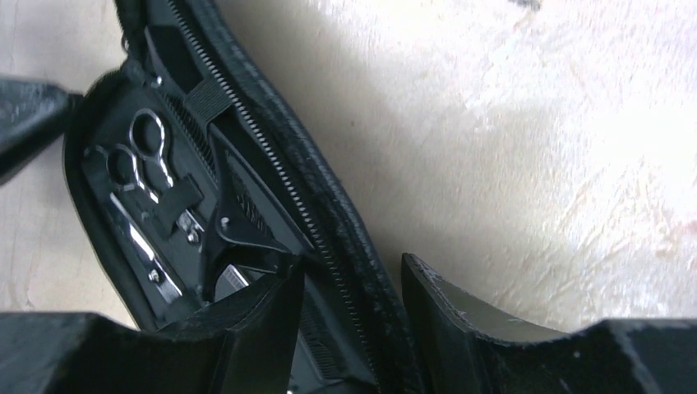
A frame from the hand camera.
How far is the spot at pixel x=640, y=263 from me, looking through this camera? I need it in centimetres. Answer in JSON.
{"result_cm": 12.0}
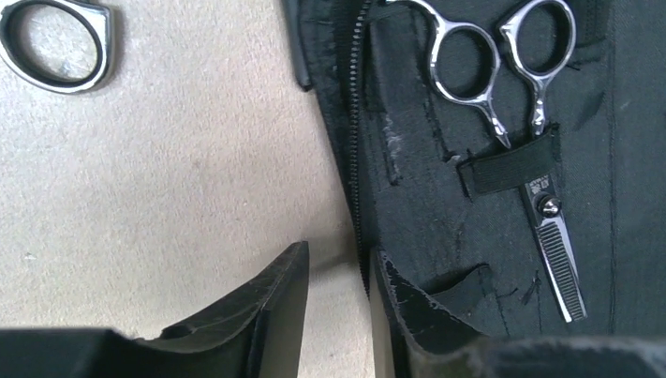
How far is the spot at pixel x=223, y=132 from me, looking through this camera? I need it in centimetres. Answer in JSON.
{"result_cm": 13.2}
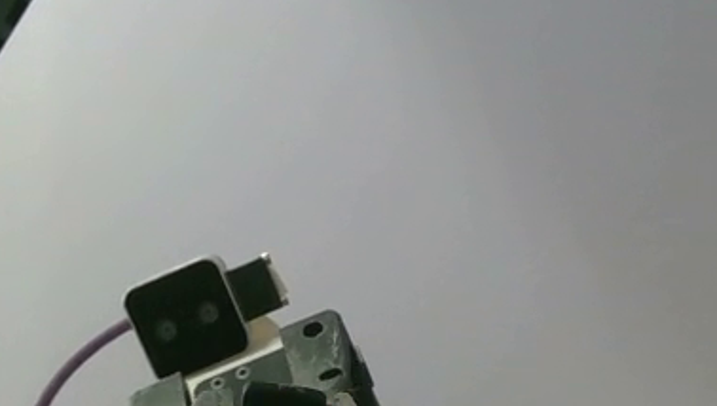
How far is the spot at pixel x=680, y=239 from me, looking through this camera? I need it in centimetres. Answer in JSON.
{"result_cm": 76.6}
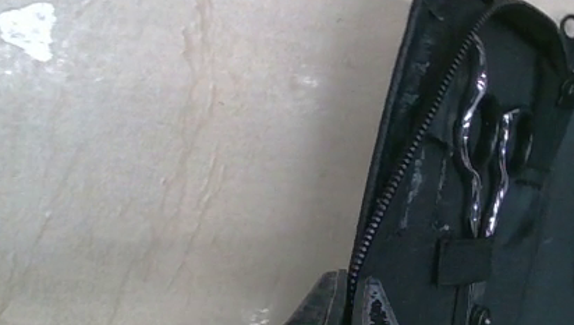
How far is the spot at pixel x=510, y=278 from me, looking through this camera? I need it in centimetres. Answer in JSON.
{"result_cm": 20.9}
